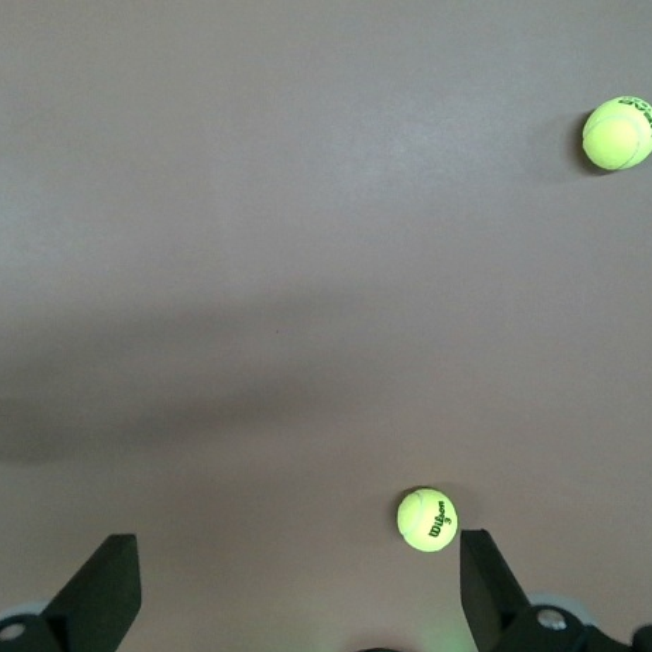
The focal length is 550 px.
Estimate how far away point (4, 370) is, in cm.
63.2
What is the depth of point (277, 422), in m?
0.64
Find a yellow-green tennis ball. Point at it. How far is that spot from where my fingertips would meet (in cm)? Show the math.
Where the fingertips would meet: pixel (300, 539), depth ≈ 16.4 cm
Yellow-green tennis ball: pixel (623, 127), depth ≈ 50.7 cm
Forward = object depth - fingertip depth = 50.7 - 16.4 = 34.3 cm
Right of the fingertips ≈ 27.9 cm
Down from the fingertips ≈ -25.9 cm
Total distance = √(forward² + right² + down²) = √(34.3² + 27.9² + (-25.9)²) = 51.2 cm
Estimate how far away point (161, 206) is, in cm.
58.6
